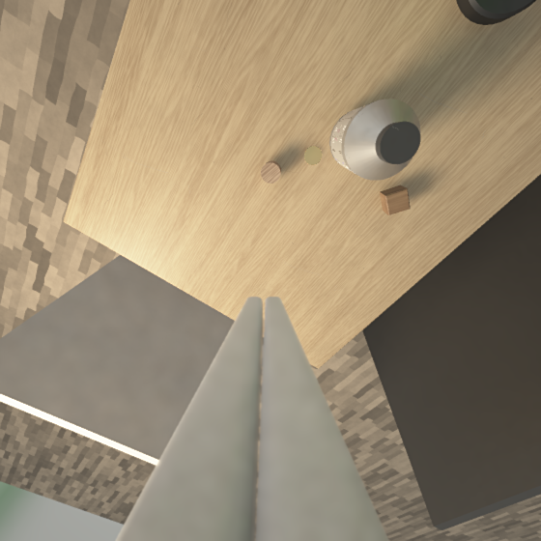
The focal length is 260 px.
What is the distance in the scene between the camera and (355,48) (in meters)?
0.298

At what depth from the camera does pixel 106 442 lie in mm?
466

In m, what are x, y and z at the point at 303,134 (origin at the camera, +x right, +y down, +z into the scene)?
(0.043, -0.176, 0.341)

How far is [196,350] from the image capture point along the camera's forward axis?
71.2cm

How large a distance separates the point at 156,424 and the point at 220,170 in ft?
1.626

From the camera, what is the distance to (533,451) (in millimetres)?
369

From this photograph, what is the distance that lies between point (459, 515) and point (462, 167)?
510 millimetres

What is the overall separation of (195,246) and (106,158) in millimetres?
171

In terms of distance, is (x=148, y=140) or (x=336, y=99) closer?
(x=336, y=99)

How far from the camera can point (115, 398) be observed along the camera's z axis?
0.513m

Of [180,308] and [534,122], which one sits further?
[180,308]

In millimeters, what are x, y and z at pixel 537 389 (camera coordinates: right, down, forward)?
(407, 182, 401)

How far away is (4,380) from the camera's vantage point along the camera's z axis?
0.438m

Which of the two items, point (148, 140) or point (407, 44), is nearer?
point (407, 44)

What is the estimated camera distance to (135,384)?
0.555 m

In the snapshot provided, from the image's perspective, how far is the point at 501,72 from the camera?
29.9 cm

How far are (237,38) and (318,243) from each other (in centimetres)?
27.3
